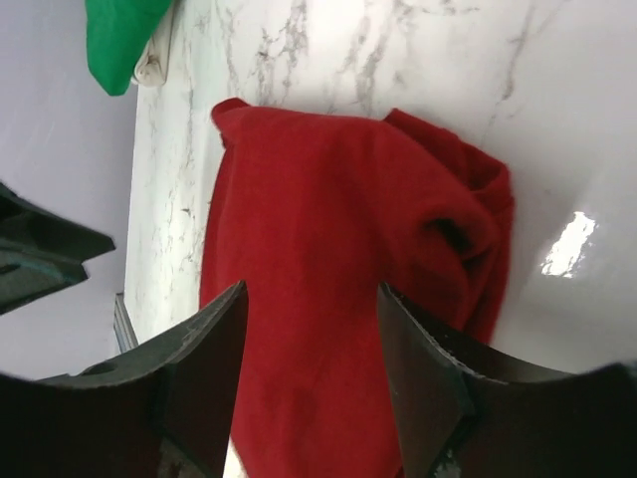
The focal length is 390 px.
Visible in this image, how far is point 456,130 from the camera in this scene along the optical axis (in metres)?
0.148

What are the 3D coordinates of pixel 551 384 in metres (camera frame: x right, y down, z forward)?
(0.026, 0.016, 0.042)

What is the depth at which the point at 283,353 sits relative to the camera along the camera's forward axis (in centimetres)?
17.8

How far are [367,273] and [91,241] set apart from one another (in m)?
0.254

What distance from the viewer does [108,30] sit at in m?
0.420

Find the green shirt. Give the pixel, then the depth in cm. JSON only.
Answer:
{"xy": [119, 35], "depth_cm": 41.5}

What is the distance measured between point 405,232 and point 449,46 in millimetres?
79

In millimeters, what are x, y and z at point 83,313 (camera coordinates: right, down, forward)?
(-452, 141, 746)

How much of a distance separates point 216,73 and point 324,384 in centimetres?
28.6

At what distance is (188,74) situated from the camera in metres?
0.397

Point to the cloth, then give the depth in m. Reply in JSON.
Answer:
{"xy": [338, 249], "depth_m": 0.156}

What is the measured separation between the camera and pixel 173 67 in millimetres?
438

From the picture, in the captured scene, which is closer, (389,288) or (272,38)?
(389,288)

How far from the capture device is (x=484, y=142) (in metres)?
0.139

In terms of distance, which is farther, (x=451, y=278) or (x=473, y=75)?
(x=473, y=75)

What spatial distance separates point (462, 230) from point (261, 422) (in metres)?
0.141

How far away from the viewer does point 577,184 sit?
4.52 inches

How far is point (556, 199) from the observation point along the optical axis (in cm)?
11.9

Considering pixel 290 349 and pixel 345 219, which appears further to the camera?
pixel 290 349
